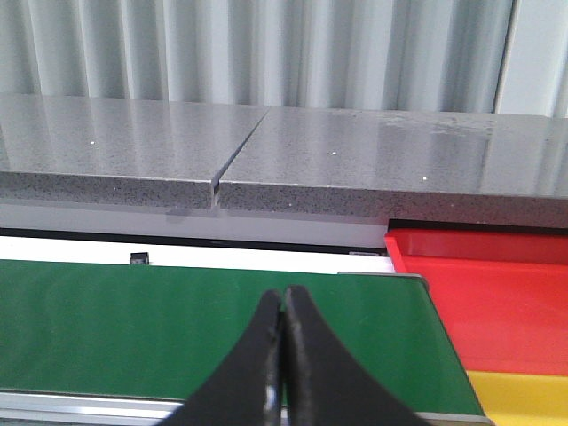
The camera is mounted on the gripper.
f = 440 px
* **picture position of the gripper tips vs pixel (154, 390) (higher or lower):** Higher
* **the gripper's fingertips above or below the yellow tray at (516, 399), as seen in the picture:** Above
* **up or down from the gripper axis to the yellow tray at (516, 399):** Down
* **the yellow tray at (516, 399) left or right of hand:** Right
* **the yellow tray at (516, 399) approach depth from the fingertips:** 0.163 meters
